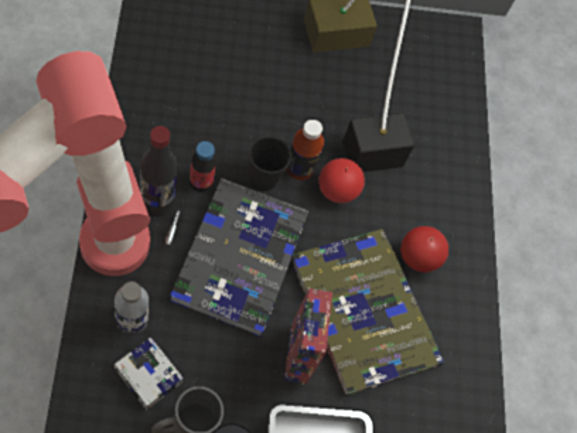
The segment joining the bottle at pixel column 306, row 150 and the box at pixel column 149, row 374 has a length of 0.46m.
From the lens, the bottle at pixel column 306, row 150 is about 1.55m away.
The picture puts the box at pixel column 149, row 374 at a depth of 1.42m.
